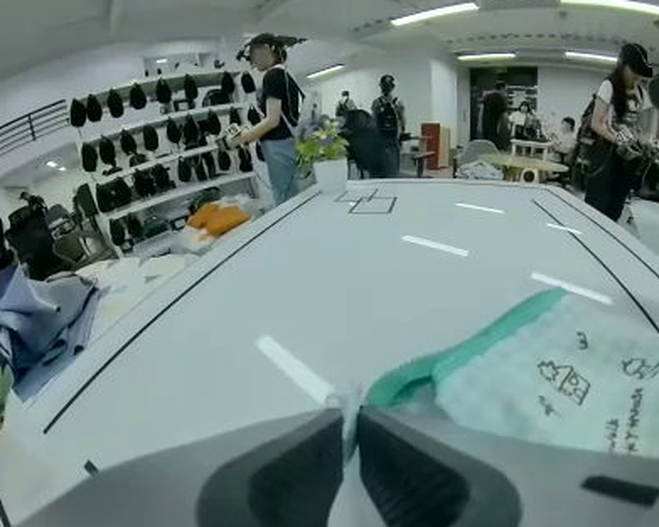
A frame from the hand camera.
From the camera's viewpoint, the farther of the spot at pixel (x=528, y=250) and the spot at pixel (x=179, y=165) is the spot at pixel (x=179, y=165).
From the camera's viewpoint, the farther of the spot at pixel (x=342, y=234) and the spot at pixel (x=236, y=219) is the spot at pixel (x=236, y=219).
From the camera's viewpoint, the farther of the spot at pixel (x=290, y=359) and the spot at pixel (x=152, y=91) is the spot at pixel (x=152, y=91).
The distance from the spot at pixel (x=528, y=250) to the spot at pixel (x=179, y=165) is 9.9 feet.
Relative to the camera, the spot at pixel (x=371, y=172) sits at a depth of 6.7 feet.
